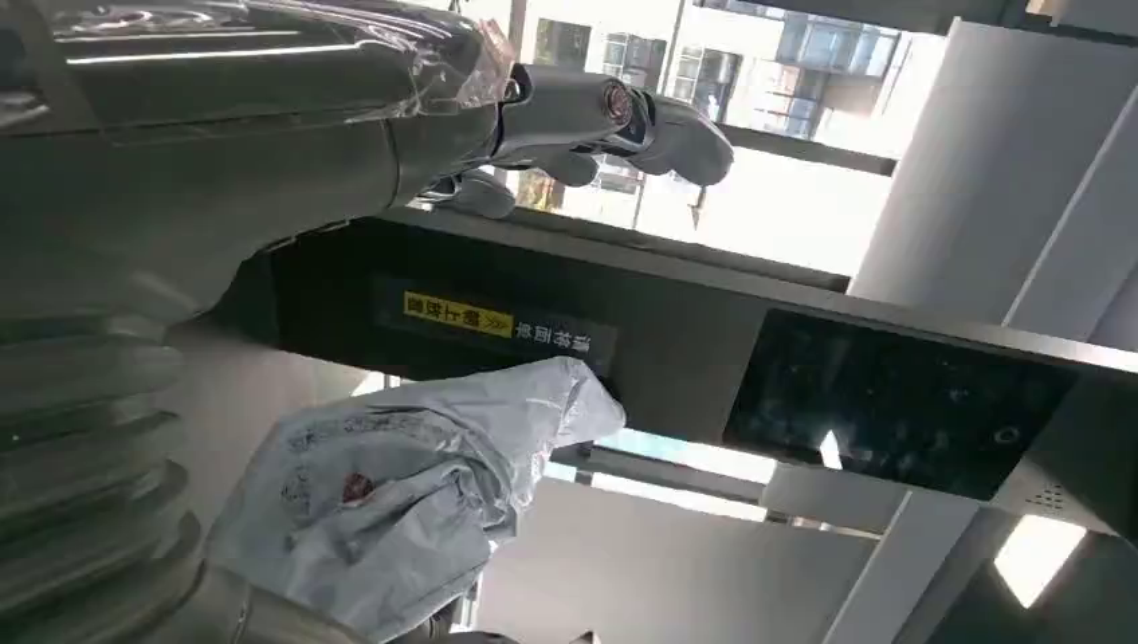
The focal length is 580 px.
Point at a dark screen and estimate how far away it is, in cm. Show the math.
Position in the image: (894, 404)
Opposite edges: (743, 376), (1035, 436)
Apparent span = √((1035 − 743)² + (436 − 376)²) = 298 px
True span ≈ 22.6 cm
Distance from the camera = focal length × true span / apparent span = 580 × 22.6 / 298 = 44.0 cm
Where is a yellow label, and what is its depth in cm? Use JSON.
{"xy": [459, 313], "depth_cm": 48.3}
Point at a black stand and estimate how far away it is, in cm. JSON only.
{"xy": [643, 337], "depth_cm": 46.6}
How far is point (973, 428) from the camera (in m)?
0.45
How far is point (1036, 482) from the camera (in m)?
0.46
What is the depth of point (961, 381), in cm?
43.2
